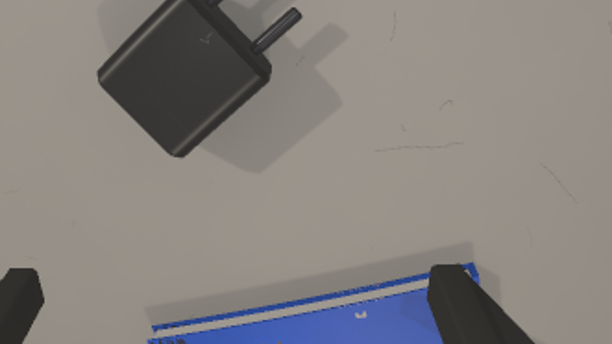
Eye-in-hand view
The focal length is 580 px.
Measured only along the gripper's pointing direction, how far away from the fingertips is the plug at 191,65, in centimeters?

~6.2 cm

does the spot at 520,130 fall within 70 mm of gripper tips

no

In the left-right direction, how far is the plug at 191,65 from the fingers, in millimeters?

14 mm left

